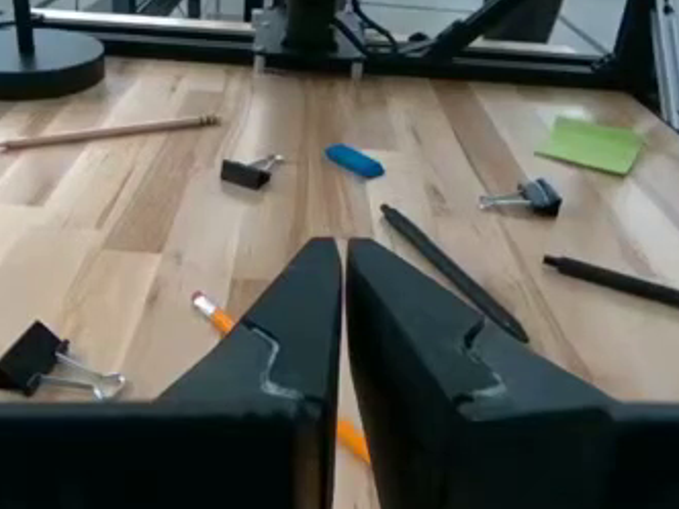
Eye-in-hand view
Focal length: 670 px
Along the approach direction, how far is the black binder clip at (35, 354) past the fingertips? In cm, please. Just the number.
16.4
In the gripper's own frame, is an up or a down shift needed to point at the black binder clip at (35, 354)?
down
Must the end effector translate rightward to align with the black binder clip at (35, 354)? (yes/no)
No
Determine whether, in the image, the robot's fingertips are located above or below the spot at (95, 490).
Above
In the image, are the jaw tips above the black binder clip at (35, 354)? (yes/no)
Yes
